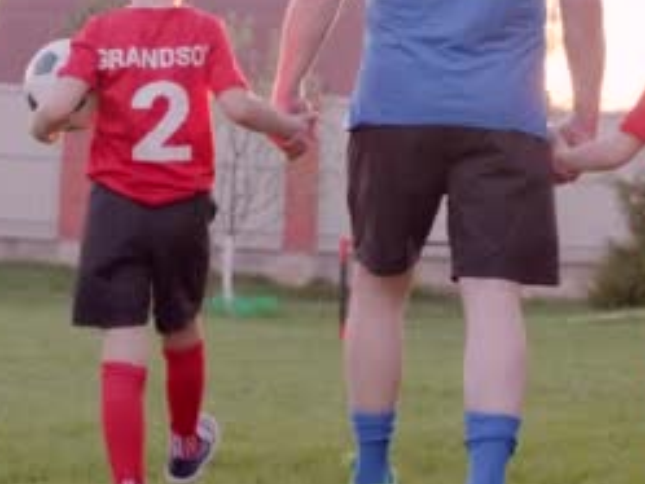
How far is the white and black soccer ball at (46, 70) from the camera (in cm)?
645.3
